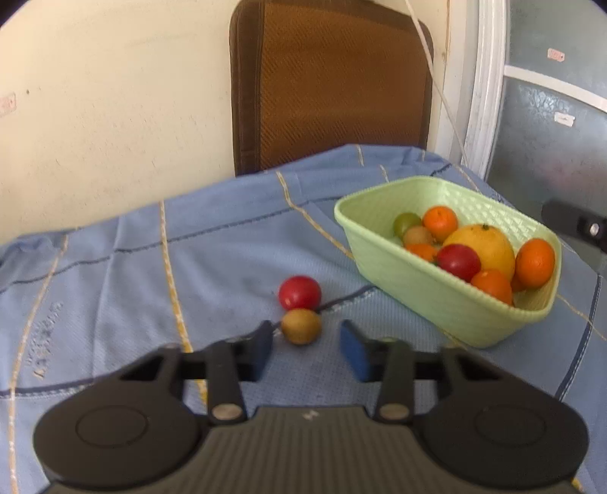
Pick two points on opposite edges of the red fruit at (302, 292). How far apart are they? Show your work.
Actual size ≈ 2.8 cm
Edges: (278, 292), (321, 292)
Size in pixels = 321 - 278 = 43 px
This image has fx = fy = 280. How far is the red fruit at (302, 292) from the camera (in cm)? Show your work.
Depth = focal length · actual size / size in pixels = 280 · 2.8 / 43 = 18.2 cm
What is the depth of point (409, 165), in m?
0.463
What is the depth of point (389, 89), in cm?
39.8
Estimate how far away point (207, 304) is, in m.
0.194
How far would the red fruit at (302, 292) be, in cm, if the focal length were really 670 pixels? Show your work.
Depth = focal length · actual size / size in pixels = 670 · 2.8 / 43 = 43.6 cm
